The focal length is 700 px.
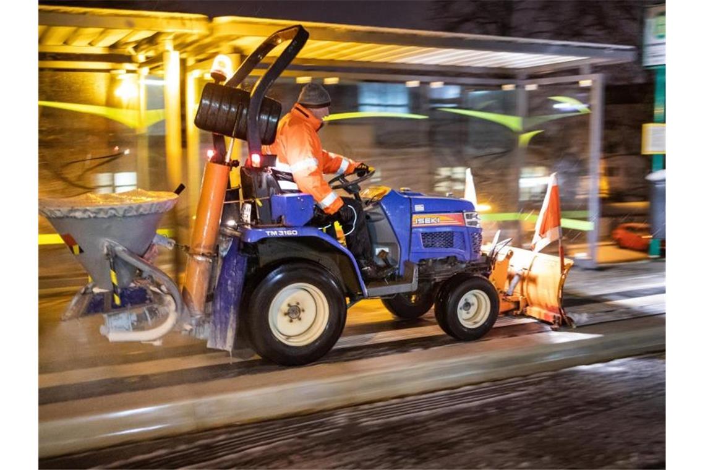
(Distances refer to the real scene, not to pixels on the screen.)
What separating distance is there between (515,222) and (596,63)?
2.92m

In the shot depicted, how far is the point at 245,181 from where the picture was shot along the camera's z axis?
226 inches

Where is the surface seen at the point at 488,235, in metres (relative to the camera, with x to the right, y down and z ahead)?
(2.19, 0.00, 11.32)

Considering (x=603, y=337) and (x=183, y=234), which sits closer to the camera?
(x=603, y=337)

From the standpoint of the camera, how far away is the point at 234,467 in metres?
4.20

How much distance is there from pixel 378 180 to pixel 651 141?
3.74m

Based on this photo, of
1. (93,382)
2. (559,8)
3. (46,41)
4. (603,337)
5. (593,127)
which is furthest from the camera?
(559,8)

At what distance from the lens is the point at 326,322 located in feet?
18.6

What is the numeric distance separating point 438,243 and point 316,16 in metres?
2.84

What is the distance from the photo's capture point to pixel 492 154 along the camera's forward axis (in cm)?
1137

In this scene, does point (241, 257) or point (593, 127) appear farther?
point (593, 127)

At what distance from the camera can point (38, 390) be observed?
4918 millimetres

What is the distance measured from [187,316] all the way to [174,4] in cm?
351

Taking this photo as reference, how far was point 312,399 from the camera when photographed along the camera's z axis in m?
5.16

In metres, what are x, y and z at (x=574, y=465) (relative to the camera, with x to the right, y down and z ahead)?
(1.35, 1.40, 4.26)

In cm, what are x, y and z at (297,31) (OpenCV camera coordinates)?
(-43, -160, 555)

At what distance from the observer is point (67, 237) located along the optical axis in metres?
4.96

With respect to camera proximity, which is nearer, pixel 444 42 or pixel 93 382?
pixel 93 382

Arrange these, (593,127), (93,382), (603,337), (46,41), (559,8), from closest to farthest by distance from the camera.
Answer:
(93,382) → (603,337) → (46,41) → (593,127) → (559,8)

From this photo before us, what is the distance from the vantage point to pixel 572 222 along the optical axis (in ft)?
35.9

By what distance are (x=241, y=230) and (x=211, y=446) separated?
1.69 m

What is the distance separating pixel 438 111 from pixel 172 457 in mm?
7544

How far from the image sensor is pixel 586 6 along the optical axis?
480 inches
